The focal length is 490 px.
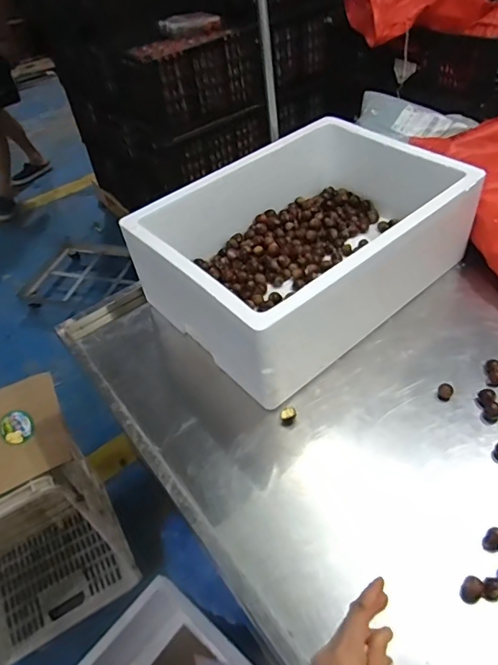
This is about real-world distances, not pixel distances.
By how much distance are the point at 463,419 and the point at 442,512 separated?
0.473 ft

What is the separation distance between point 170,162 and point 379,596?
1.68 meters

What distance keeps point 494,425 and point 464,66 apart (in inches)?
37.30

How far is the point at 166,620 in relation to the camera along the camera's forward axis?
1295 mm

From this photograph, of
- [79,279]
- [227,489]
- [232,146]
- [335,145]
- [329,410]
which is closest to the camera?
[227,489]

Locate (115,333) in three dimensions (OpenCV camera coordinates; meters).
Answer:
(-0.246, 0.002, 0.908)

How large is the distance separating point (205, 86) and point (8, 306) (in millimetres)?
1310

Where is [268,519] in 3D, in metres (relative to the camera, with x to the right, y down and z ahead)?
(0.026, 0.243, 0.644)

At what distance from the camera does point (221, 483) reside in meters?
0.68

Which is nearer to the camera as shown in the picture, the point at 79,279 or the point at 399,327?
the point at 399,327

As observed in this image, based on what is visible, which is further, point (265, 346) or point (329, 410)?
point (329, 410)

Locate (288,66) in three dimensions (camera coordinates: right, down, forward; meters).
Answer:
(0.151, -1.024, 1.857)

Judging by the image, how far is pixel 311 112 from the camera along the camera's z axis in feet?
6.49

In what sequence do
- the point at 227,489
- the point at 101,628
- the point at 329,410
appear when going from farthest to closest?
the point at 101,628 → the point at 329,410 → the point at 227,489

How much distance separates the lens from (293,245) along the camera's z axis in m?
0.95

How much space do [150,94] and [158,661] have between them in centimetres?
170.2

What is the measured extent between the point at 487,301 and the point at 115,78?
1.62 m

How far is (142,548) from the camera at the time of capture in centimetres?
150.6

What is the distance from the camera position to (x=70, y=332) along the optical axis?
0.89 m

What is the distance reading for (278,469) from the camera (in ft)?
2.24

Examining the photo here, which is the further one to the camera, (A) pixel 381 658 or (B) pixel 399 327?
(B) pixel 399 327

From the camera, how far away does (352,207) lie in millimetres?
1013

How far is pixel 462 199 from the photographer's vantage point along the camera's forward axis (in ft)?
2.60
